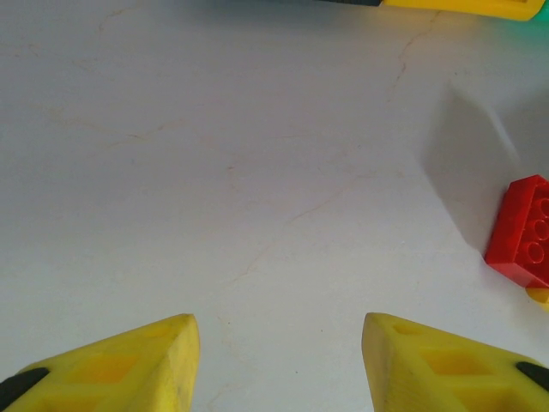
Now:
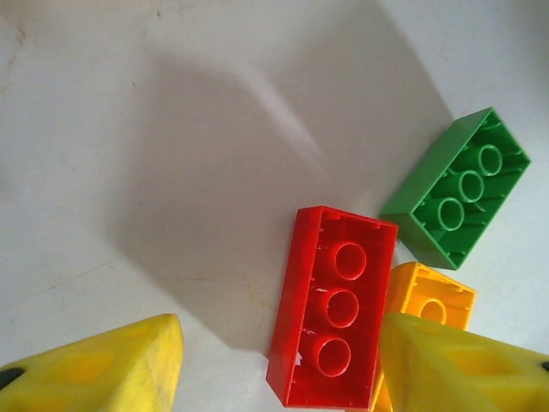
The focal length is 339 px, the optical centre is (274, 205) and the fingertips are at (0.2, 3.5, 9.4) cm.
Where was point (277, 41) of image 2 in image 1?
[506, 99]
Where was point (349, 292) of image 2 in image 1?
[547, 221]
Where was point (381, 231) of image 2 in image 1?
out of view
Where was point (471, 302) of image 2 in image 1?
out of view
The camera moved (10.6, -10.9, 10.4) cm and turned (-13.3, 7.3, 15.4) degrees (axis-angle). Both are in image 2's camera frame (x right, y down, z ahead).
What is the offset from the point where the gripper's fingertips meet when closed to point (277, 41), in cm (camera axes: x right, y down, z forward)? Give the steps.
Match in image 1: (506, 99)
Lens distortion: small
Without the rotation = (506, 99) rotated by (13.3, -7.3, -15.4) degrees = (424, -41)
Parallax in x = 424 - 277 = 147 px
Pixels from centre = 424 - 274 = 150 px
Depth = (focal length × move right - pixels from centre × move ahead) / parallax = (339 × 10.6 - 150 × 10.4) / 147 = (3593.4 - 1560) / 147 = 2033.4 / 147 = 13.8 cm
Right of the camera = (x - centre x) × depth / focal length = (277 - 274) × 13.8 / 339 = 0.1 cm
Down from the camera = (y - centre y) × depth / focal length = (41 - 205) × 13.8 / 339 = -6.7 cm
From the fingertips = (right, down, depth) - fingertips = (0.1, -6.7, 13.8) - (0.2, 3.5, 9.4) = (-0.1, -10.2, 4.4) cm
Is that point where the fingertips would close? no
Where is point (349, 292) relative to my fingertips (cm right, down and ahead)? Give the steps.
Match in image 1: (547, 221)
Lens distortion: small
Without the rotation = (547, 221) rotated by (13.3, -7.3, -15.4) degrees = (476, 80)
Parallax in y = 80 - 292 = -212 px
Pixels from centre = 80 - 205 = -125 px
Depth = (focal length × move down - pixels from centre × move ahead) / parallax = (339 × (-10.9) - (-125) × 10.4) / (-212) = (-3695.1 - (-1300)) / (-212) = -2395.1 / (-212) = 11.3 cm
Right of the camera = (x - centre x) × depth / focal length = (349 - 274) × 11.3 / 339 = 2.5 cm
Down from the camera = (y - centre y) × depth / focal length = (292 - 205) × 11.3 / 339 = 2.9 cm
From the fingertips = (right, down, depth) - fingertips = (2.5, 2.9, 11.3) - (0.2, 3.5, 9.4) = (2.3, -0.6, 1.9) cm
Is that point where the fingertips would close? no
